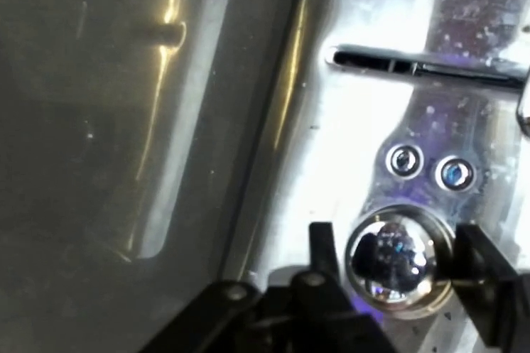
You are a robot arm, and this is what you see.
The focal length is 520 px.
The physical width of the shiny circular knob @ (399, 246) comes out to 33 millimetres.
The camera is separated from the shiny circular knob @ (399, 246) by 181 millimetres.
